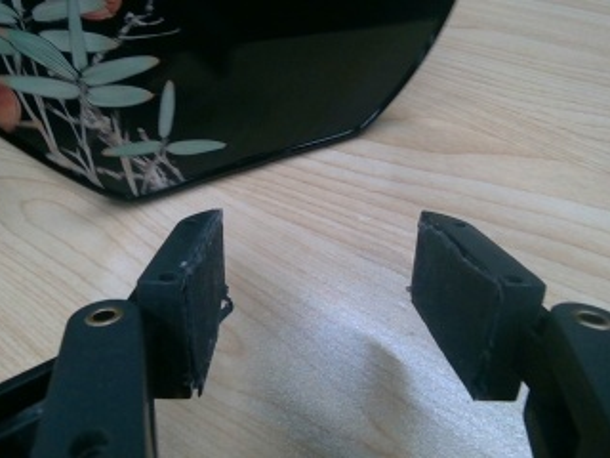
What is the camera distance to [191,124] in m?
0.14

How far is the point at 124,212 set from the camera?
0.15 metres

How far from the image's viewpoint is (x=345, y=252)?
0.14 m

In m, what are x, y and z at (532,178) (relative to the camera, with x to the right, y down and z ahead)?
(0.088, -0.020, 0.164)

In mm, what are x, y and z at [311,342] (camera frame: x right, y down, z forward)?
(2, 33, 120)

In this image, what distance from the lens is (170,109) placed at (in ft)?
0.42

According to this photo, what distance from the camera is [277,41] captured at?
12.7cm

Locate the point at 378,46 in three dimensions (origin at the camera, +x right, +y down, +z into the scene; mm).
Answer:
(25, -63, 145)

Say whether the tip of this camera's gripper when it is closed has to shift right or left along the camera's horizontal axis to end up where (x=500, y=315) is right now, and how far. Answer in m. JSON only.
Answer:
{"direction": "right", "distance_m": 0.029}

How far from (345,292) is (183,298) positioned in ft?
0.23

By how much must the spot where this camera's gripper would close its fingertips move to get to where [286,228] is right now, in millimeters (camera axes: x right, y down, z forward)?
(-10, -7, 33)

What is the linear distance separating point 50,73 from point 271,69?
64mm

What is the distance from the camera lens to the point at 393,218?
0.491 feet

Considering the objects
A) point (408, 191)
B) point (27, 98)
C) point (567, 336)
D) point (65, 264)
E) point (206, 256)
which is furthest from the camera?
point (408, 191)

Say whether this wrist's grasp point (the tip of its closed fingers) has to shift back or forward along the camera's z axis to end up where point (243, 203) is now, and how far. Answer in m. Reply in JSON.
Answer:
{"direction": "forward", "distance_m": 0.040}

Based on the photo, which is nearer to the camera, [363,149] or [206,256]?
[206,256]

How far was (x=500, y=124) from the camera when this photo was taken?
18.5 cm

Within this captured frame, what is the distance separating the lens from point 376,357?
11.8 centimetres

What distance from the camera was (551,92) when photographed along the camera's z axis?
201mm

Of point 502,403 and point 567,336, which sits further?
point 502,403

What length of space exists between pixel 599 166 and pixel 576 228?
0.04 m

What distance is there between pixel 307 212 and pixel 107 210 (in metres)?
0.07

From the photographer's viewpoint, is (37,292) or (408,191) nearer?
(37,292)

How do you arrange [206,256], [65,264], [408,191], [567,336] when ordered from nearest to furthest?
[567,336], [206,256], [65,264], [408,191]

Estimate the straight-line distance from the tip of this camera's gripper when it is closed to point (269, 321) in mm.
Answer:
28

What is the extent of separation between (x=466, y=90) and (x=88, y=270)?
181 millimetres

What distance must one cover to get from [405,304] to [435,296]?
0.04m
